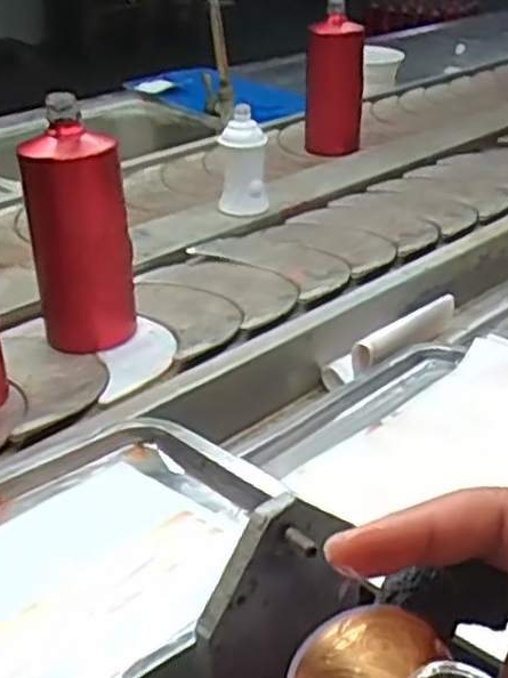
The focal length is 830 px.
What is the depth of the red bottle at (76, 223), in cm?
72.2
